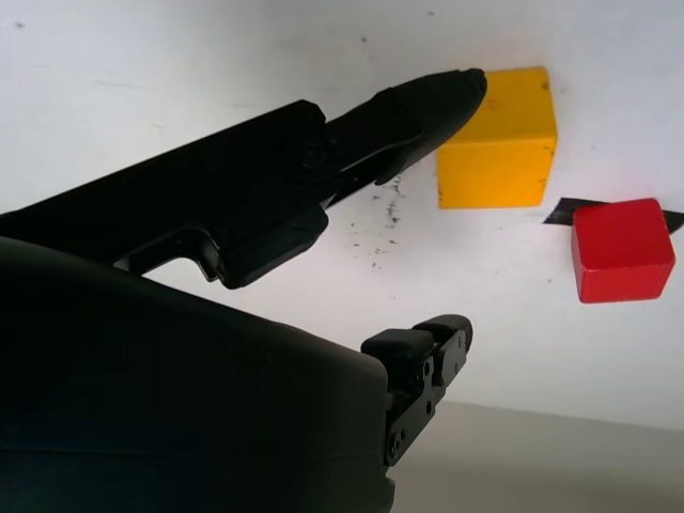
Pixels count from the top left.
**Question:** is pixel 550,426 further away than 200 cm from cam
**Answer:** no

**Question:** Pixel 419,229 — depth (cm)?
**Answer:** 31.1 cm

**Question:** Tell me how far into the scene pixel 269,301 sits, measured from the camera. (in cm)
**Answer:** 45.4 cm

**Question:** Pixel 550,426 to pixel 269,301, how far (cm)?
**Answer:** 64.6 cm

**Question:** Estimate the camera's range to pixel 537,127. (in cm)
**Answer:** 17.6 cm

**Question:** what depth is pixel 339,332 at
(in cm)
**Answer:** 51.1 cm

